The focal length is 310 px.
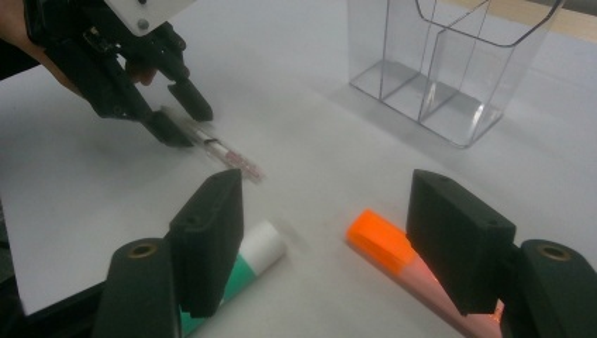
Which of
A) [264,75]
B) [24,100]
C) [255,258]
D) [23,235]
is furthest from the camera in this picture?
[24,100]

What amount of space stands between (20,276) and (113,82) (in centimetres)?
15.2

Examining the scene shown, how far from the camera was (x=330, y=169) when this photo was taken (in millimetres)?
240

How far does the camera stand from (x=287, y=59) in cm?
34.1

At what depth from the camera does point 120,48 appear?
0.710 feet

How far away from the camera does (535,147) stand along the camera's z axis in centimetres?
22.9

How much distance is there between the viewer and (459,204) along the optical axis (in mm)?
76

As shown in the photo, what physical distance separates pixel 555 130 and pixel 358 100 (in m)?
0.156

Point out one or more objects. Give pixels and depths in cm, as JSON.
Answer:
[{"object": "pen", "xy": [225, 155], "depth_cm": 25.8}, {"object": "orange highlighter", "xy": [380, 242], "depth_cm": 18.4}]

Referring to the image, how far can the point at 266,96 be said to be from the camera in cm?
30.5

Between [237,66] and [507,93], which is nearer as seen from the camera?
[507,93]

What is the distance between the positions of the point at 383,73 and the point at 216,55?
210 mm

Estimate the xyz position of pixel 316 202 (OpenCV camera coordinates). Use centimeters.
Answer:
(1.3, 2.4, 22.3)

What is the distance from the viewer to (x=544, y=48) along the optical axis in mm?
297

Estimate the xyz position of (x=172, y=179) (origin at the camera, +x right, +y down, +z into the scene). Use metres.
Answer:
(-0.104, 0.009, 0.253)

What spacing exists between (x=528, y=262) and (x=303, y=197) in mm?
171

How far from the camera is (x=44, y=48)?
17.8 cm
